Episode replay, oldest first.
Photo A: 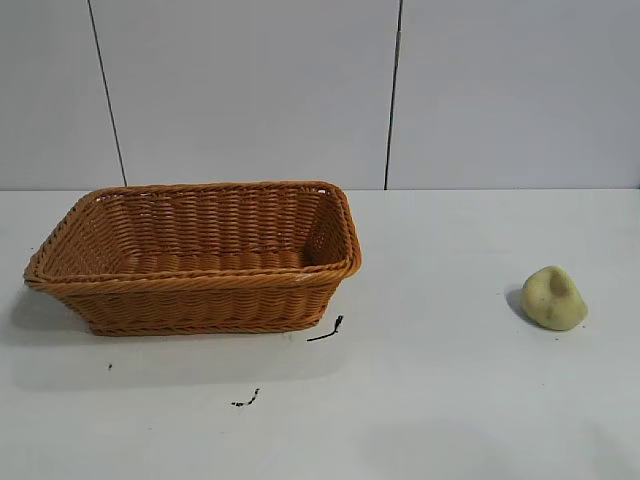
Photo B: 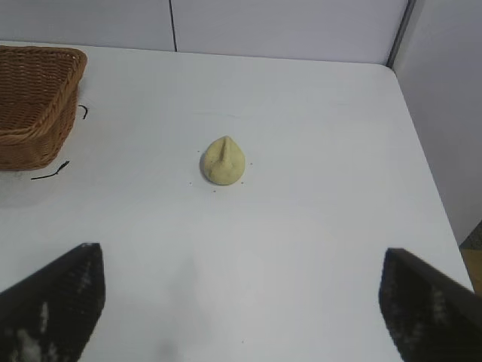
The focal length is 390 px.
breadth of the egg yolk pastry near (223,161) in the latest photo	6cm
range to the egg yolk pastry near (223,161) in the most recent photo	46cm
